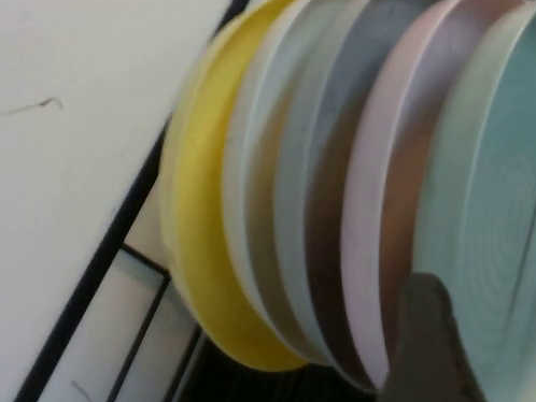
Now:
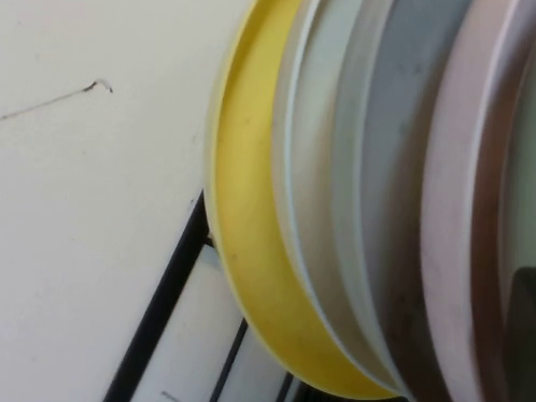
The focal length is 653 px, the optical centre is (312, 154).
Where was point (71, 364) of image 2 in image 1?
[0, 354]
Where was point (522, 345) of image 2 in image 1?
on the gripper
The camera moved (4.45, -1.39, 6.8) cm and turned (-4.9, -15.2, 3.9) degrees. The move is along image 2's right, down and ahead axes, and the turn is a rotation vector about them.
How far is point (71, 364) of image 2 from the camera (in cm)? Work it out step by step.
Same point in image 1: (0, 354)
Lens distortion: small
With the camera's turn undone = (0, 354) rotated by (4.9, 15.2, -3.9) degrees = (208, 294)
Disparity in x = 208 - 71 = 137 px
Pixels from centre = 208 - 312 = -104 px
Depth = (focal length * move right - pixels from centre * move ahead) / disparity = (653 * 4.45 - (-104) * 6.8) / 137 = (2905.85 - (-707.2)) / 137 = 3613.05 / 137 = 26.4 cm
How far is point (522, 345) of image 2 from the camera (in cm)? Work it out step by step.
Same point in image 1: it moves with the camera, so can't triangulate
Depth by eye: about 10.5 cm
